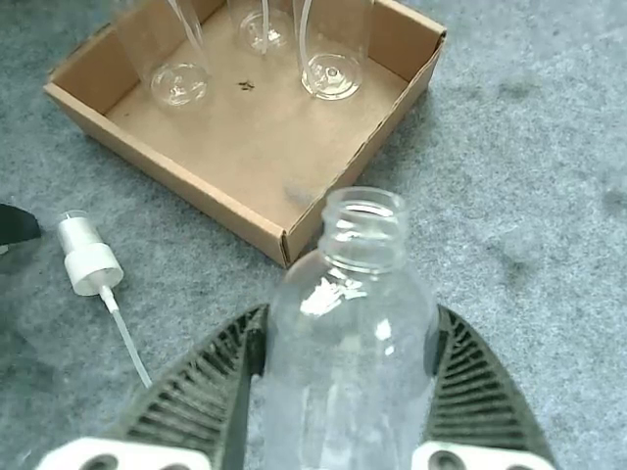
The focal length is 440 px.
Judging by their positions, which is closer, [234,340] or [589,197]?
[234,340]

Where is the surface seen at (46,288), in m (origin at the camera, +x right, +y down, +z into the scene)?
(-0.141, 0.027, 0.226)

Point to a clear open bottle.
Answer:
[348, 323]

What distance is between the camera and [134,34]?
253mm

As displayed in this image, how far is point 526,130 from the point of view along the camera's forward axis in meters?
0.26

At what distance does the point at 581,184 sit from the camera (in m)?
0.25

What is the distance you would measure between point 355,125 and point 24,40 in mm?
227

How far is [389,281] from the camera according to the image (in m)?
0.11

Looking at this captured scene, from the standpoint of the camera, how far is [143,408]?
0.271 feet

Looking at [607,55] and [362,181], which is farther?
[607,55]

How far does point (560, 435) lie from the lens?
199mm

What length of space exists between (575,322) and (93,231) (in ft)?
0.80

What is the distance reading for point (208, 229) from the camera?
0.24 meters

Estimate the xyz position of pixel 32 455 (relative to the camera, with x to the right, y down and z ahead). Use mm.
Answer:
(-131, 99, 196)

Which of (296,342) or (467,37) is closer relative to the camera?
(296,342)

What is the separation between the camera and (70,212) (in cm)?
23.8

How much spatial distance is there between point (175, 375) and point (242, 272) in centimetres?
13.7

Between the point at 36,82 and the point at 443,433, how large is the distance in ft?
1.02

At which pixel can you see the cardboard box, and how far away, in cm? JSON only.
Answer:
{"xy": [245, 210], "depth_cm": 19.5}
